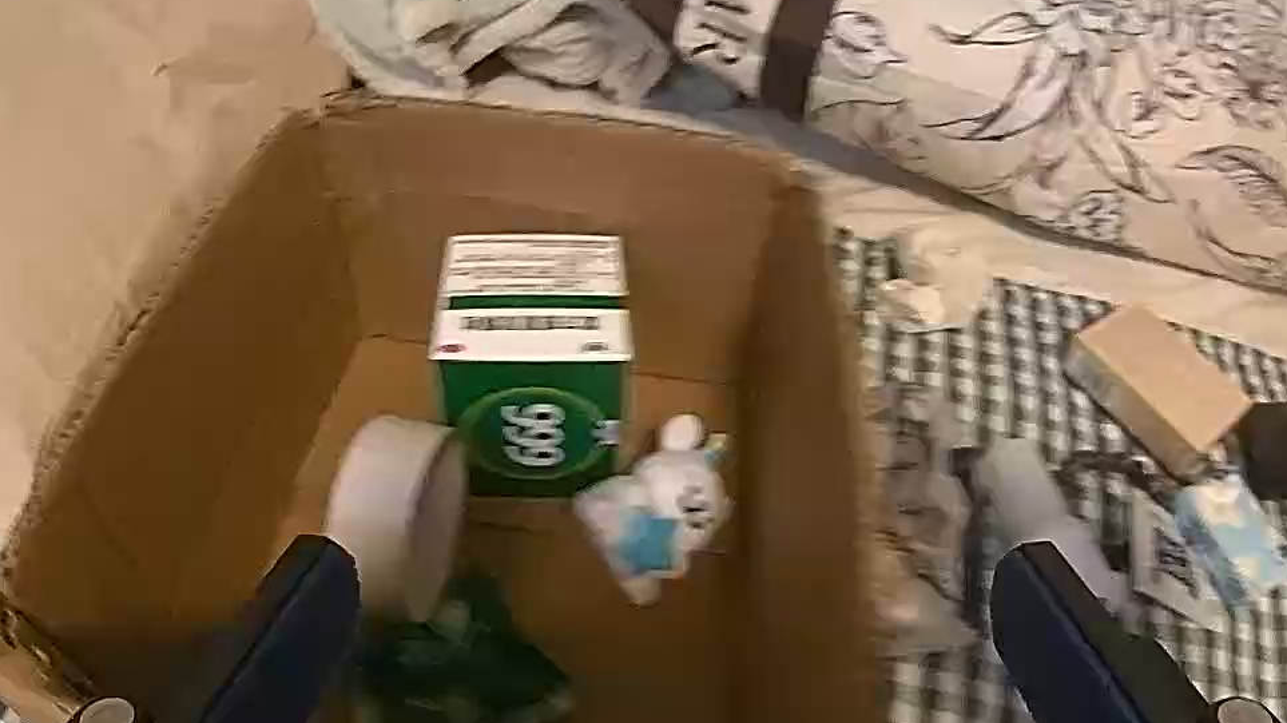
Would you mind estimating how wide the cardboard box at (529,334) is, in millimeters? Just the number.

74

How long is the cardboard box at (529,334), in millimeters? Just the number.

117

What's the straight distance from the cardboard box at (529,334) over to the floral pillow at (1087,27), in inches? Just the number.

17.0

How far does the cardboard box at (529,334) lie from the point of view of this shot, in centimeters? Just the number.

31.8

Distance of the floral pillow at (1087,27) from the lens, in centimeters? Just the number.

48.8

